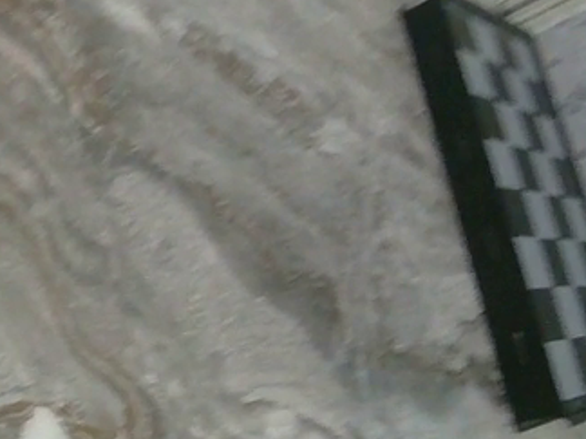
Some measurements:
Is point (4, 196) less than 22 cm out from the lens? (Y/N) N
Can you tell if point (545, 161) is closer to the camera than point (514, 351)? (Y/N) N
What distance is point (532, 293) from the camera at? 53.4 cm
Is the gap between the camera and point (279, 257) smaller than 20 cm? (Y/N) N
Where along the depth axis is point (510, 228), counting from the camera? 54.4 cm
